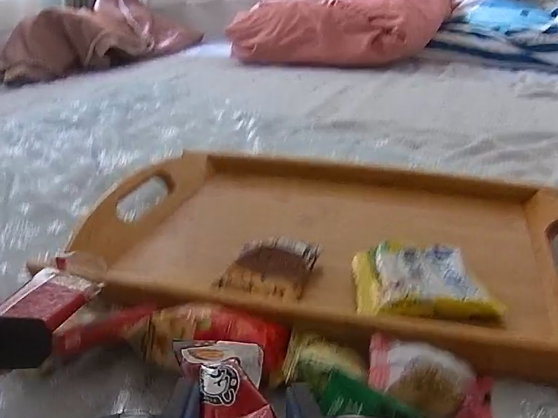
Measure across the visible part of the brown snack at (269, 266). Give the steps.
Real size: about 5.1 cm
Opposite edges: (235, 260), (313, 274)
Size in the image = sqrt((313 - 235)^2 + (274 - 260)^2) = 79 px
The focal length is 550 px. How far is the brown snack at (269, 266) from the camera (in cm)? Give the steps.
Distance from the camera = focal length * real size / size in the image = 550 * 5.1 / 79 = 35.5 cm
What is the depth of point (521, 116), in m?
0.773
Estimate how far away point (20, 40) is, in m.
1.317
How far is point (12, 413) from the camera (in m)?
0.263
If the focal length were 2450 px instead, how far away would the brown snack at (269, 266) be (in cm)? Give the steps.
Distance from the camera = focal length * real size / size in the image = 2450 * 5.1 / 79 = 158.2 cm
